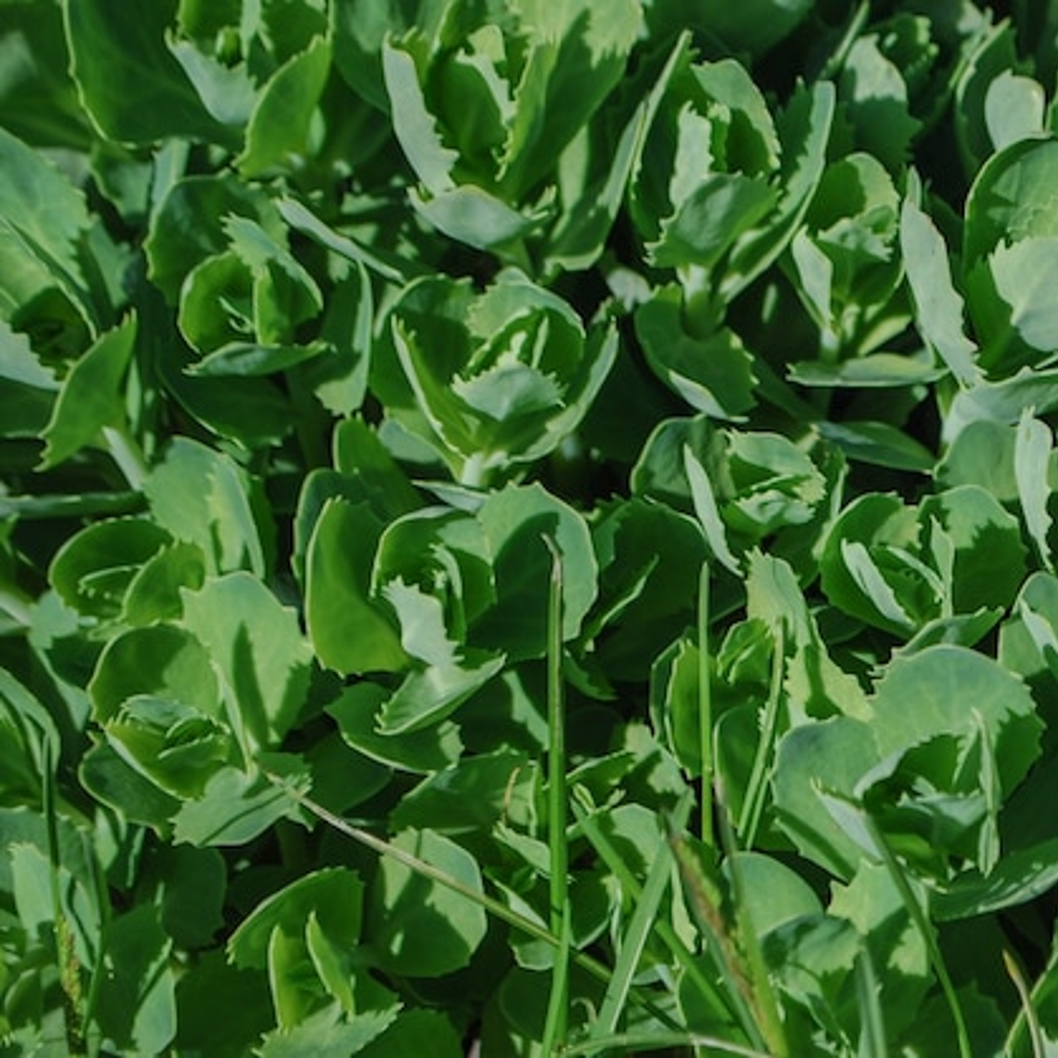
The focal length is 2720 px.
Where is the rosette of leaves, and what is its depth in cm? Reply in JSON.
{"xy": [718, 218], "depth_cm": 62.1}
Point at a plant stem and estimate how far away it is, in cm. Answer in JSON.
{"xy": [440, 879], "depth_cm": 57.1}
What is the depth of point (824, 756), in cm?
57.2
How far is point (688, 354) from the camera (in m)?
0.640
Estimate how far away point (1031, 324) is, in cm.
62.2
